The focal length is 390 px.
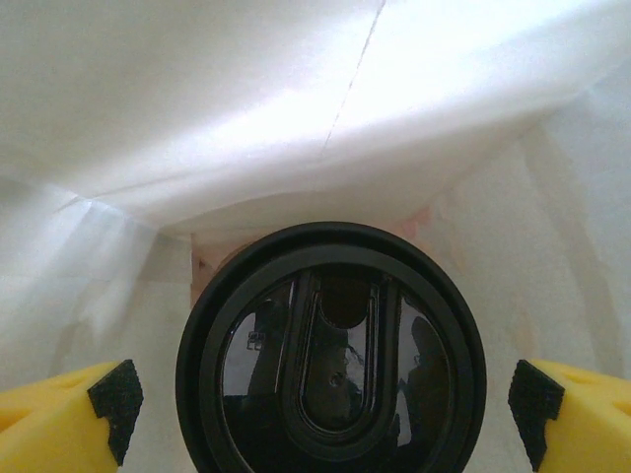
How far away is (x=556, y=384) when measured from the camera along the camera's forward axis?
0.249 ft

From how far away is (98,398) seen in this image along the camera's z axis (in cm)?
7.8

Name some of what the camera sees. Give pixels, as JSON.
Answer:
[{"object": "takeout coffee", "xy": [330, 366]}]

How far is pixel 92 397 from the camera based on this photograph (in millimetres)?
77

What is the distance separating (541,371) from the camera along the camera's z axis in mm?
81

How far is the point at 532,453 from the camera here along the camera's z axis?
0.085 meters

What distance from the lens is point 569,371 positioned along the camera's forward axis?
0.082 metres

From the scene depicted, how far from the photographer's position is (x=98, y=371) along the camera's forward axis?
85mm
